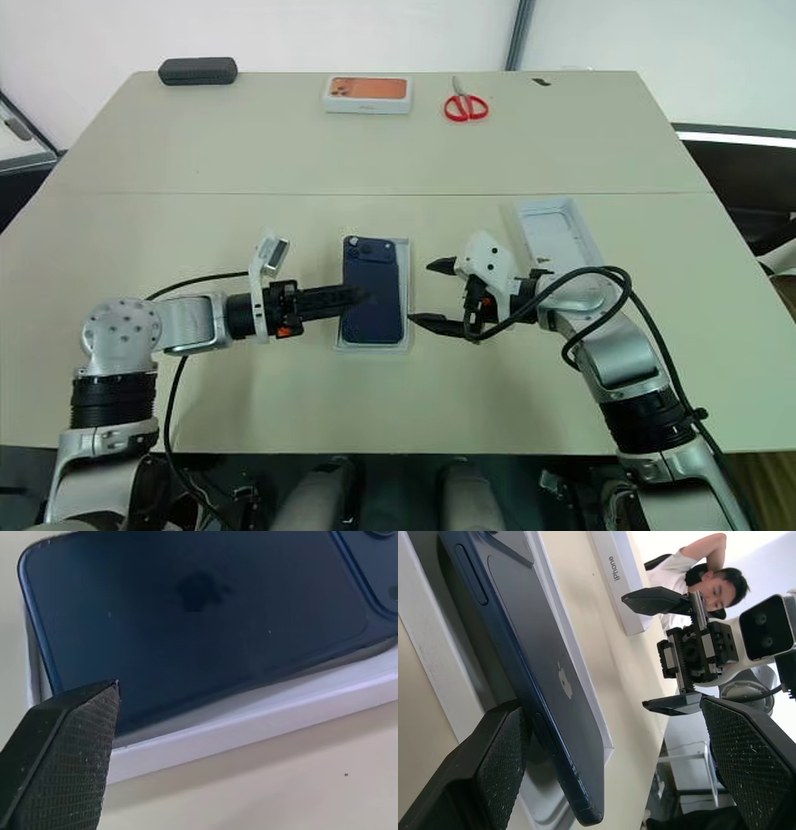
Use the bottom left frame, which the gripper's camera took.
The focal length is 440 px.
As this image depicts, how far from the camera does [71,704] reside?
8.0 centimetres

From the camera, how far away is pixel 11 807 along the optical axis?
5.9cm

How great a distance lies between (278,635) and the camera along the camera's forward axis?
0.538 feet

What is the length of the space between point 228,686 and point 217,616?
0.091ft

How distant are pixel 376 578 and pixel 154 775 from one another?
0.399ft

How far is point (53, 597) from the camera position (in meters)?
0.163

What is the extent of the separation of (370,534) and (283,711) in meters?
0.091

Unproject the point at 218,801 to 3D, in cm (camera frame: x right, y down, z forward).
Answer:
(0.8, 4.5, 16.6)

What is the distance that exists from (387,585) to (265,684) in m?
0.072

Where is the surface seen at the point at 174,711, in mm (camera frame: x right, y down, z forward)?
(-8, 10, 152)

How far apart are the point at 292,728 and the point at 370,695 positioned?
0.034 meters

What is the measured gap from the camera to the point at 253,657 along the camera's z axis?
0.159 metres

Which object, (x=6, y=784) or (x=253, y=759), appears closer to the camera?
(x=6, y=784)

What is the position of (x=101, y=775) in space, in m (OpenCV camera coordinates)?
(-0.019, 0.019, 0.090)

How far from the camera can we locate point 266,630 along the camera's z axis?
164mm

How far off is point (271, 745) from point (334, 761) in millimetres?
26

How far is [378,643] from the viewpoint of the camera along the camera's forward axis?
17.4cm

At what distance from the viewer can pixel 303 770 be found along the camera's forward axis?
0.169 meters

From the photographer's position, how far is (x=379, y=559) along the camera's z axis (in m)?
0.183
